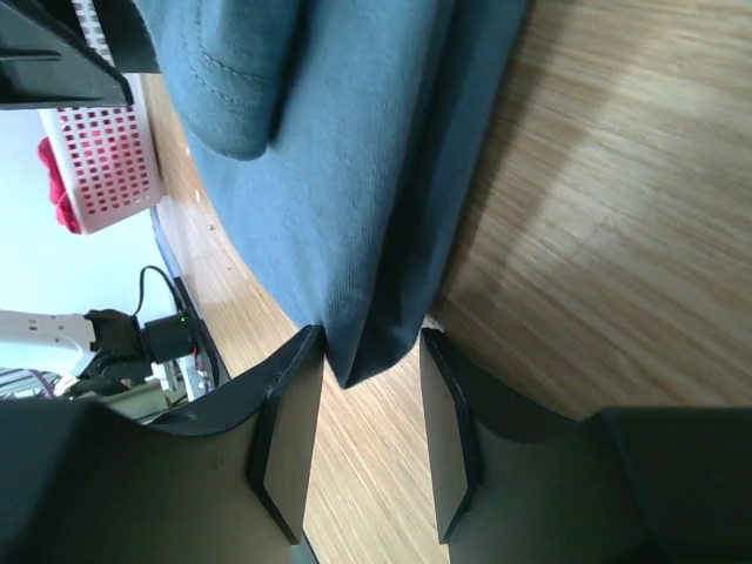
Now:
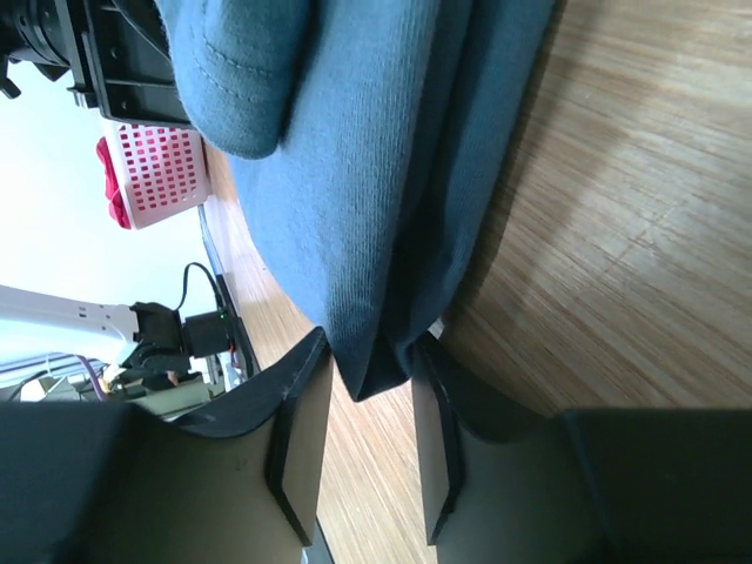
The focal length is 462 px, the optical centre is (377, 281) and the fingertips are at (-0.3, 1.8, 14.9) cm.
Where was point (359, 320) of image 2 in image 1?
[352, 310]
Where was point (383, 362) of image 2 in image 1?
[369, 349]
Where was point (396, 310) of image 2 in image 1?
[383, 300]
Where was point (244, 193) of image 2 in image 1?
[217, 193]
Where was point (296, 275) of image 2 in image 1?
[291, 269]
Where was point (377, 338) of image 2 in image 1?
[366, 328]
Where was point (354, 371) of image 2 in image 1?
[344, 361]
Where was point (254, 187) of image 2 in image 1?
[230, 187]
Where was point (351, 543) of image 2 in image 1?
[333, 531]
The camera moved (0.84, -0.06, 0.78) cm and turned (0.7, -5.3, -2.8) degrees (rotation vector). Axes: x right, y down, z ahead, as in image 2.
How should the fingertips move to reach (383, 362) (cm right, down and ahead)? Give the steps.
Same point in image 1: (369, 349)
Lens distortion: small
Corrected for the turn = (369, 349) rotated by (-0.7, 5.3, 2.8) degrees = (408, 356)
Disparity in x = 408 − 383 = 25 px
Pixels from centre = 408 − 377 = 31 px
Depth = (focal length × move right − pixels from centre × move ahead) ÷ disparity = (462 × 0.84 − 31 × 0.78) ÷ 25 = (388.08 − 24.18) ÷ 25 = 363.9 ÷ 25 = 14.6 cm
Right of the camera = (x − centre x) × depth ÷ focal length = (383 − 377) × 14.6 ÷ 462 = 0.2 cm
Down from the camera = (y − centre y) × depth ÷ focal length = (362 − 281) × 14.6 ÷ 462 = 2.6 cm
Offset = (right, down, depth) − fingertips = (0.2, 2.6, 14.6) − (-0.3, 1.8, 14.9) = (0.5, 0.8, -0.3) cm
If I closed now, would that point be between the fingertips? yes
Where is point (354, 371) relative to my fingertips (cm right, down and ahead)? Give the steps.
Same point in image 1: (344, 361)
Lens distortion: small
Corrected for the turn = (344, 361) rotated by (-0.7, 5.3, 2.8) degrees = (383, 366)
Disparity in x = 383 − 354 = 29 px
Pixels from centre = 383 − 377 = 6 px
Depth = (focal length × move right − pixels from centre × move ahead) ÷ disparity = (462 × 0.84 − 6 × 0.78) ÷ 29 = (388.08 − 4.68) ÷ 29 = 383.4 ÷ 29 = 13.2 cm
Right of the camera = (x − centre x) × depth ÷ focal length = (354 − 377) × 13.2 ÷ 462 = -0.7 cm
Down from the camera = (y − centre y) × depth ÷ focal length = (371 − 281) × 13.2 ÷ 462 = 2.6 cm
Offset = (right, down, depth) − fingertips = (-0.7, 2.6, 13.2) − (-0.3, 1.8, 14.9) = (-0.4, 0.8, -1.7) cm
If I closed now, would that point be between the fingertips? yes
